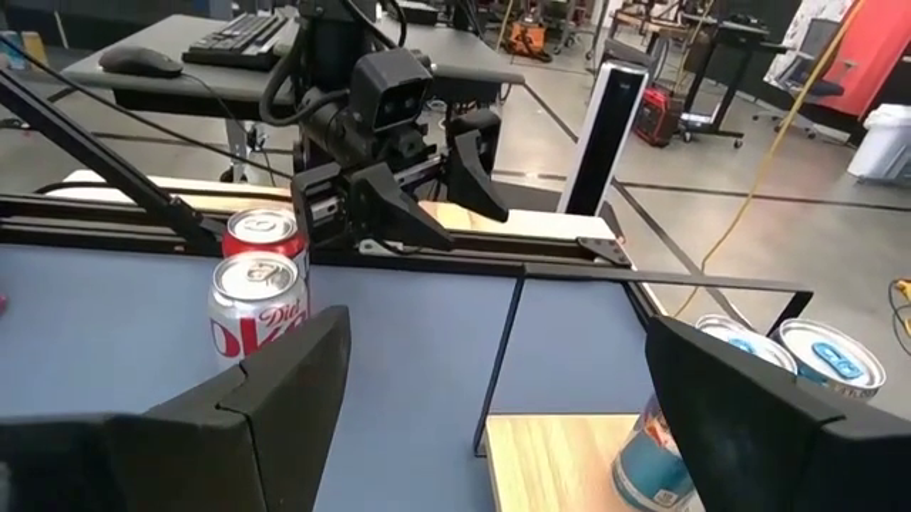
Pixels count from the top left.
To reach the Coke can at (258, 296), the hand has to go left.
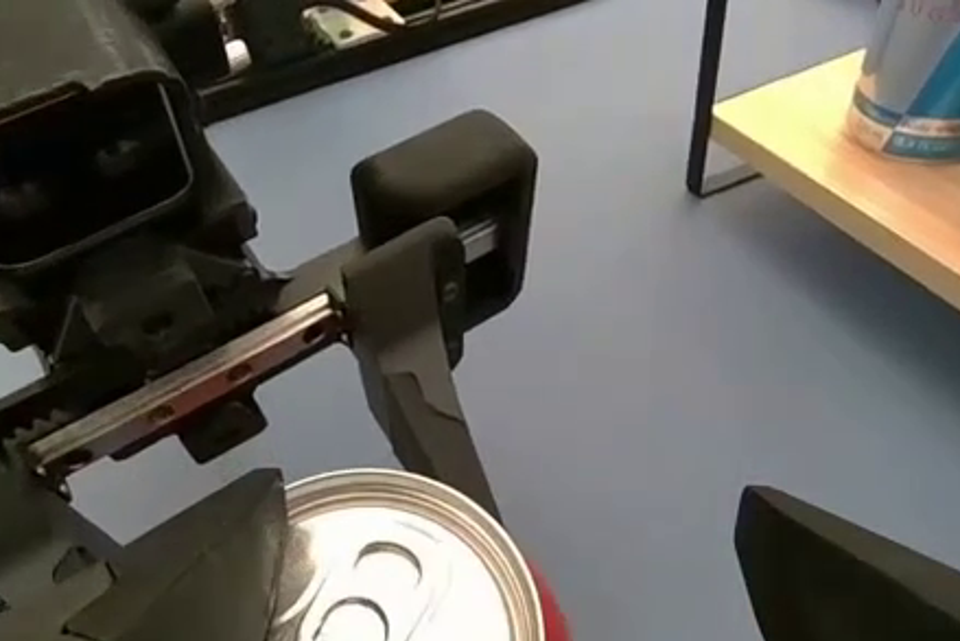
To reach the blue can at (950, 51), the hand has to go right.
